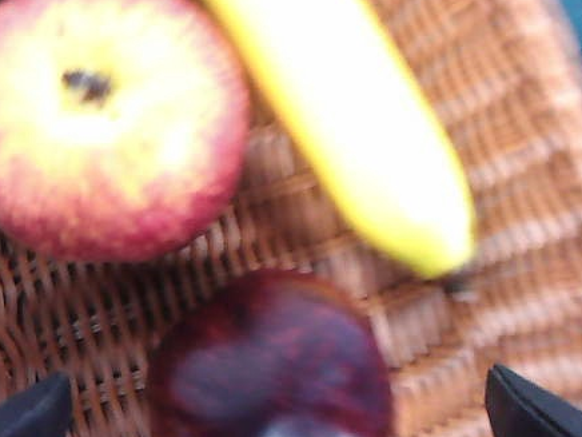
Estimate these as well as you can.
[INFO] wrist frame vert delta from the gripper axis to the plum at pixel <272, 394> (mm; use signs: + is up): -4
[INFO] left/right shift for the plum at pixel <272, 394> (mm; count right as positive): -3
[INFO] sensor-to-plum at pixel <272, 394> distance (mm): 127
